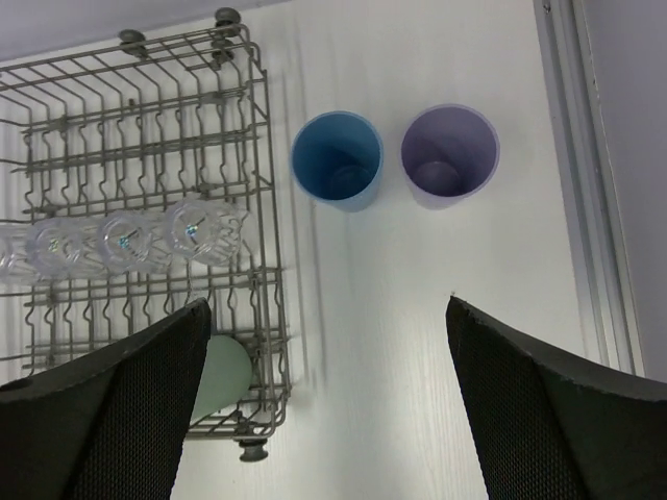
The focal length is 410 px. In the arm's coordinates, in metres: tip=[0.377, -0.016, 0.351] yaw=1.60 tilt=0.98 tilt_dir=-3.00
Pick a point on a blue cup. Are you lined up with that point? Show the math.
Blue cup: at (337, 148)
Spot straight below the gripper: (377, 298)
Error right in the picture ≈ -0.038 m
Error up in the picture ≈ 0.164 m
Picture right, in the arm's axes = (cos(yaw), sin(yaw)) = (cos(1.60), sin(1.60)) = (-0.029, 1.000)
Picture up, in the arm's axes = (-sin(yaw), cos(yaw)) = (-1.000, -0.029)
Move = error right · picture right + error up · picture up = -0.038 · (-0.029, 1.000) + 0.164 · (-1.000, -0.029) = (-0.163, -0.043) m
New position = tip + move = (0.377, -0.016) + (-0.163, -0.043) = (0.214, -0.059) m
Length of the move = √((-0.163)² + (-0.043)²) = 0.169 m
Lined up (within 0.02 m)? 0.169 ≥ 0.02, so no
